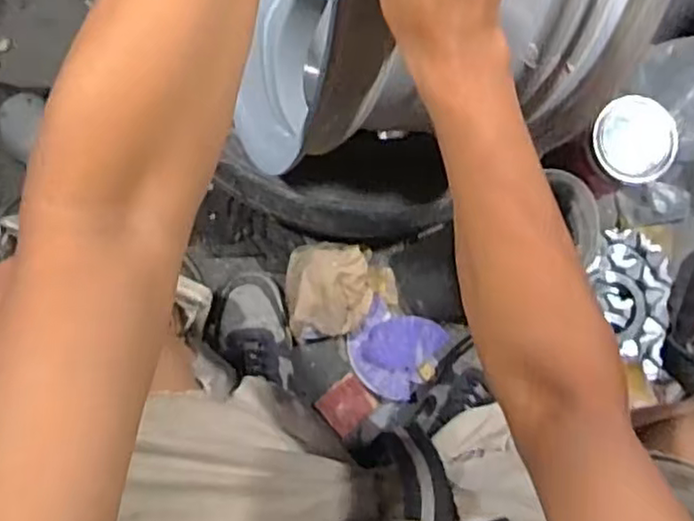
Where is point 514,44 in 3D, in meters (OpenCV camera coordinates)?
(0.122, -0.157, 0.483)

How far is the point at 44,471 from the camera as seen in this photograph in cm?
23.7

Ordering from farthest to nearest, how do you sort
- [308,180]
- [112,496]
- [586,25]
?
[308,180]
[586,25]
[112,496]

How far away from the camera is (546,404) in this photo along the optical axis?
1.281 feet

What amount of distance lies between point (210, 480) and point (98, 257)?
0.263 m

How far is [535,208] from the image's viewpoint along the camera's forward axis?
0.376 meters

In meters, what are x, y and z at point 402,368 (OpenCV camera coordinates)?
(0.071, 0.138, 0.847)

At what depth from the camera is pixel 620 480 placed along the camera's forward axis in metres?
0.336

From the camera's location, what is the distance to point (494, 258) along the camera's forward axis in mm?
384

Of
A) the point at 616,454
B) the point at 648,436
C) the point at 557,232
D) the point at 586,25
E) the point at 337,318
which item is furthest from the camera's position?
the point at 337,318

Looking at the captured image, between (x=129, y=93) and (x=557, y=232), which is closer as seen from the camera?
(x=129, y=93)

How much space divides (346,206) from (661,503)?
0.464m

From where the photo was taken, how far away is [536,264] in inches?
14.94

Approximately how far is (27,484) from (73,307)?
0.067 metres

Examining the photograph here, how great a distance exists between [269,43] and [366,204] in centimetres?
21.0

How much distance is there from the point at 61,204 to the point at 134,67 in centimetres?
6.5

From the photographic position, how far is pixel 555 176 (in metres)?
0.800

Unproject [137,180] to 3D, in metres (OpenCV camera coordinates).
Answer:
(-0.091, -0.035, 0.286)

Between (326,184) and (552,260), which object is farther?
(326,184)

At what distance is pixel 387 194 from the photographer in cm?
71.9

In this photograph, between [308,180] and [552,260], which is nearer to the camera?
[552,260]

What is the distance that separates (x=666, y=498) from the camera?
1.090 ft

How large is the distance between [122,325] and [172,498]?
0.840ft
